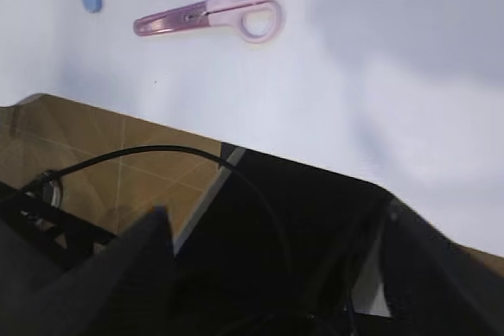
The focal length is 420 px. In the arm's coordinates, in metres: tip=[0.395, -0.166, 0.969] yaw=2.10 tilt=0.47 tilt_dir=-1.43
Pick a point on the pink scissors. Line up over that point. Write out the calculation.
Pink scissors: pixel (211, 12)
Spot straight below the gripper: (383, 104)
Error right in the picture ≈ -0.128 m
Error up in the picture ≈ 0.058 m
Picture right, in the arm's axes = (cos(yaw), sin(yaw)) = (cos(2.10), sin(2.10)) = (-0.505, 0.863)
Picture up, in the arm's axes = (-sin(yaw), cos(yaw)) = (-0.863, -0.505)
Move = error right × picture right + error up × picture up = -0.128 × (-0.505, 0.863) + 0.058 × (-0.863, -0.505) = (0.015, -0.140) m
Goal = tip + move = (0.395, -0.166) + (0.015, -0.140) = (0.410, -0.306) m
Length of the move = √(0.015² + (-0.140)²) = 0.141 m
Already lined up (within 0.02 m)? 0.141 ≥ 0.02, so no
